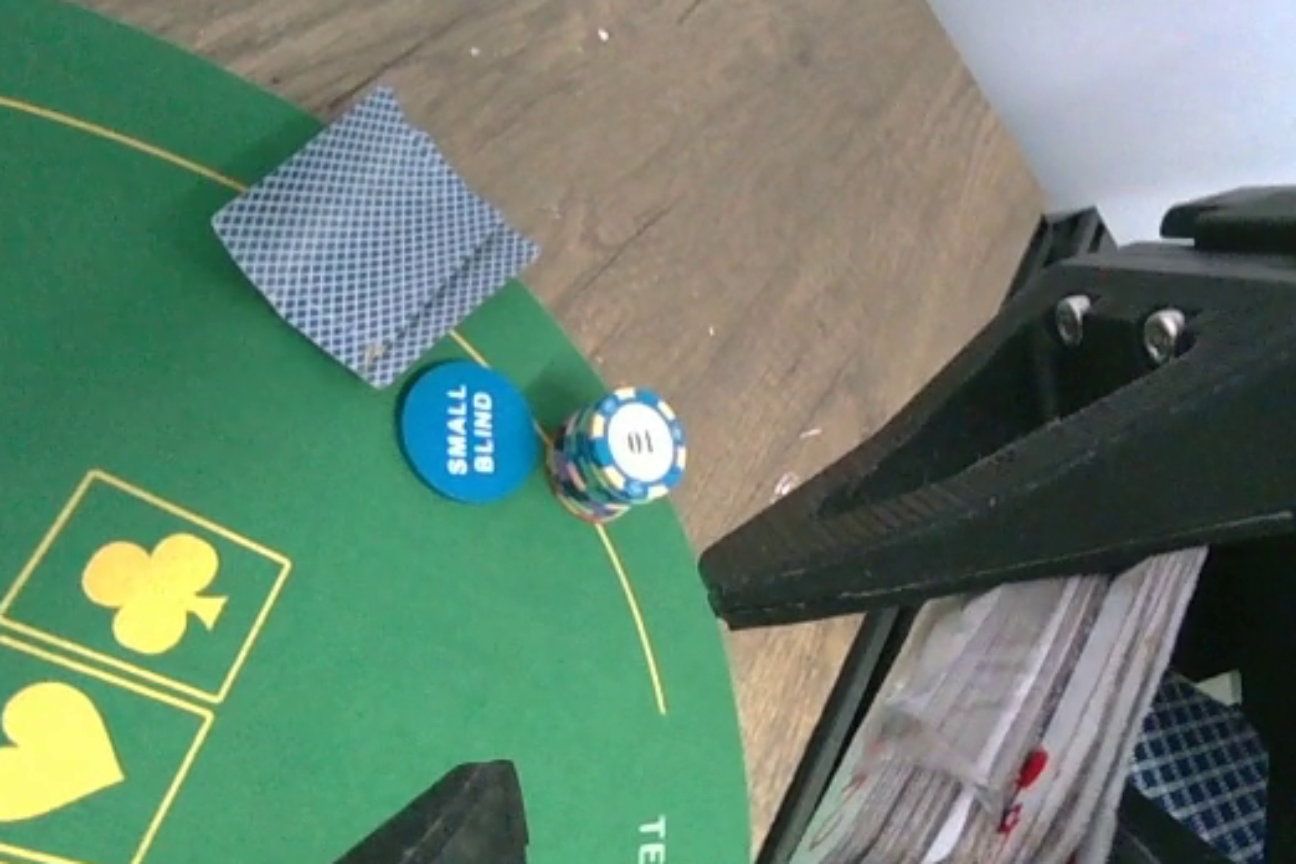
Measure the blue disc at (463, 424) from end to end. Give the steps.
Real size ~ 4.8 cm
Edge pixels: (434, 366), (499, 495)
Size in pixels = sqrt((499 - 434)**2 + (495 - 366)**2) = 144 px
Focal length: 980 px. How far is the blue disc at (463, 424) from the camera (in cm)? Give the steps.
Distance from the camera = focal length * real size / size in pixels = 980 * 4.8 / 144 = 32.7 cm
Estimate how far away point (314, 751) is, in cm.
27.4
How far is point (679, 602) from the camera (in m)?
0.378
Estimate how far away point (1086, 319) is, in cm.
13.2
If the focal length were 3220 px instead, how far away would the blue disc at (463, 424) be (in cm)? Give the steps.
Distance from the camera = focal length * real size / size in pixels = 3220 * 4.8 / 144 = 107.3 cm
